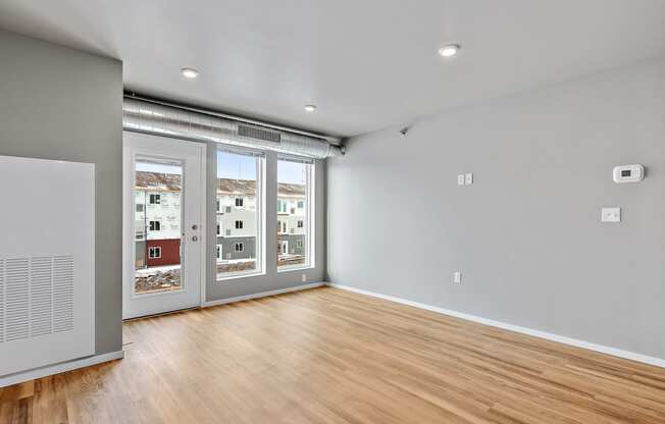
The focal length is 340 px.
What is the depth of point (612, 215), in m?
3.15
